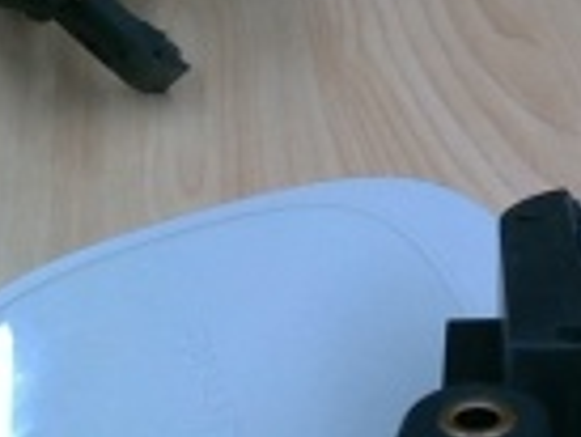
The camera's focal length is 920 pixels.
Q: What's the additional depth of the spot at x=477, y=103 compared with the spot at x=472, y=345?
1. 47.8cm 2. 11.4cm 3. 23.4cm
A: 3
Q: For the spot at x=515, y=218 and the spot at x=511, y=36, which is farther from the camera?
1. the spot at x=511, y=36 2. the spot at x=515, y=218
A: 1
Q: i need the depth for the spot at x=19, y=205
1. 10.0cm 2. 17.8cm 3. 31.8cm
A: 3
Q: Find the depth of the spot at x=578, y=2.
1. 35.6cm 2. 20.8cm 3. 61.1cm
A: 1
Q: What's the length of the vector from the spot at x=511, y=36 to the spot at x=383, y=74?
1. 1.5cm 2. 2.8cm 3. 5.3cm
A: 3
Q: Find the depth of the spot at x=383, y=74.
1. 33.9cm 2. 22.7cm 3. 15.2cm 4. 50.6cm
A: 1
